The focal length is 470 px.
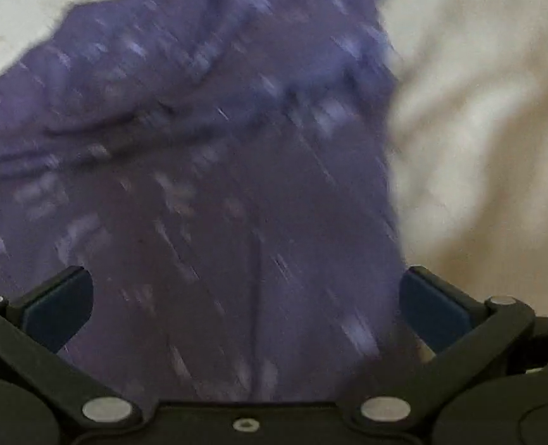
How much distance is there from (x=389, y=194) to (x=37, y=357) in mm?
196

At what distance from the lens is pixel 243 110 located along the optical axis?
11.89 inches

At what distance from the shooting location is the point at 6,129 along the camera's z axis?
1.271ft

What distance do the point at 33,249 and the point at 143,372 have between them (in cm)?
13.8

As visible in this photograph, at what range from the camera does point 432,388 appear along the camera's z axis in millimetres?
67

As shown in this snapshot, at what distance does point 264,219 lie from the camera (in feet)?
0.801

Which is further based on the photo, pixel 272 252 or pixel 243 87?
pixel 243 87

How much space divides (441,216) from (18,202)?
297 millimetres

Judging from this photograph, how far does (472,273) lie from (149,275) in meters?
0.161

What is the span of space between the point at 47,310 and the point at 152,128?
240 millimetres

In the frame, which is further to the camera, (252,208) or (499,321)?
(252,208)

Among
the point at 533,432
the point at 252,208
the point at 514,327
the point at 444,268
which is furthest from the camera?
the point at 252,208

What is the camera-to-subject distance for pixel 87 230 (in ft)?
0.924

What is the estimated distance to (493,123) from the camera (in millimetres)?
239

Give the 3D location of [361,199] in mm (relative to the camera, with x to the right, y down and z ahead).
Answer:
(44, -11, 237)

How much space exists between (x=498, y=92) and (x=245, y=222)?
16.6 centimetres

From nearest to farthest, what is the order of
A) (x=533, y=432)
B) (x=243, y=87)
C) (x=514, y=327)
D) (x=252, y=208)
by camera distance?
1. (x=533, y=432)
2. (x=514, y=327)
3. (x=252, y=208)
4. (x=243, y=87)

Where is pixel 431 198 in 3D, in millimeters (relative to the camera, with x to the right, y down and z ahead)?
(79, -11, 227)

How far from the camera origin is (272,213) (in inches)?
9.64

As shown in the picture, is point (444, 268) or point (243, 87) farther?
point (243, 87)

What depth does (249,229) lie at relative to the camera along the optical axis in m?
0.243

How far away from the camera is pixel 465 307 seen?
0.326 feet

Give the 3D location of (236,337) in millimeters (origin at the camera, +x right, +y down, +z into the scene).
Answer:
(-16, 52, 211)
